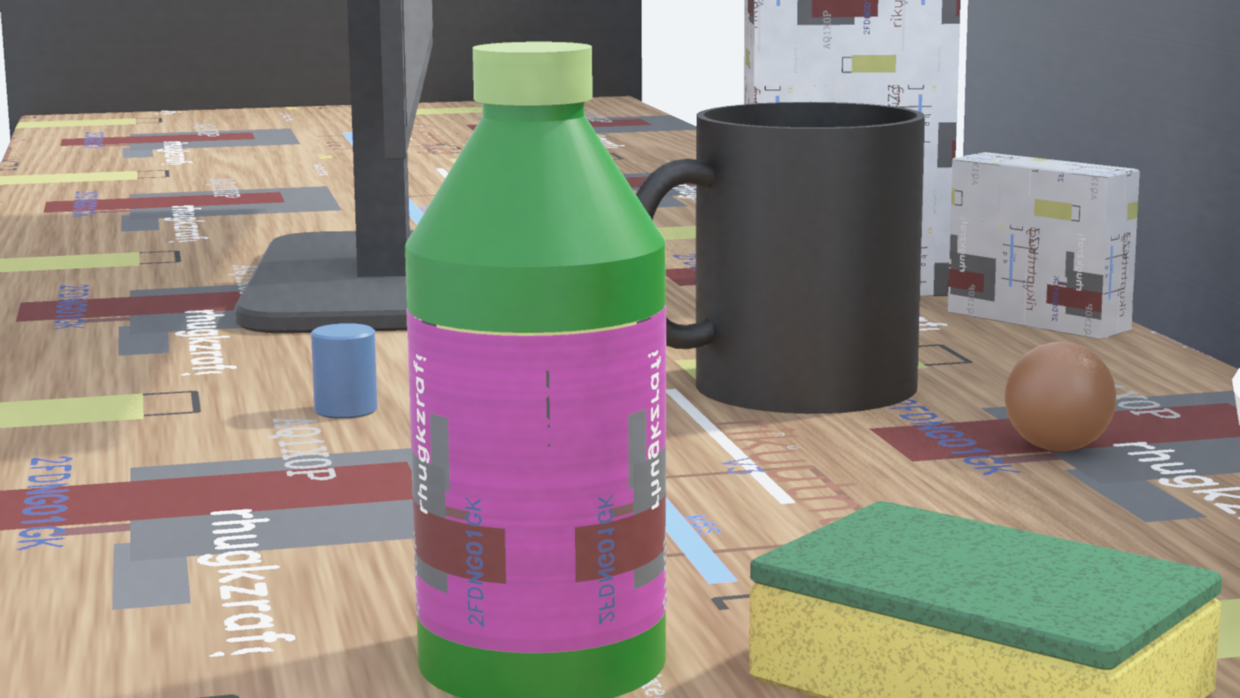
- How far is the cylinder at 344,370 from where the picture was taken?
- 78.9cm.
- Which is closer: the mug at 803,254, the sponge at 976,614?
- The sponge.
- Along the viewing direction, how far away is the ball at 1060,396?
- 72.2cm.
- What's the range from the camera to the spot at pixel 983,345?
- 90.8cm.
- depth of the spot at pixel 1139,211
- 166.8cm.
